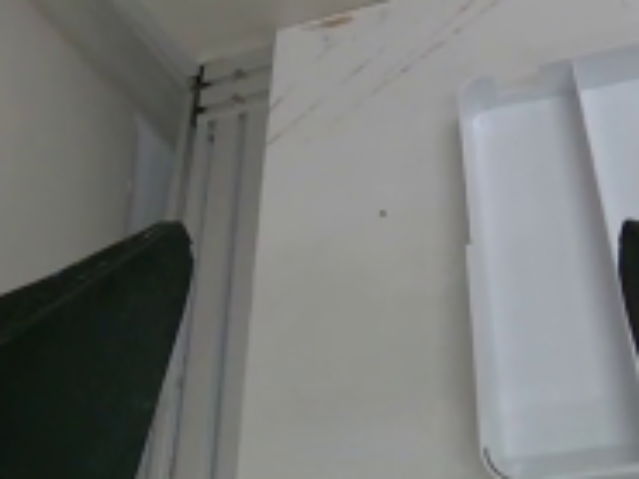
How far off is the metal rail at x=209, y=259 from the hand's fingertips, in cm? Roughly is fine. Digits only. 43
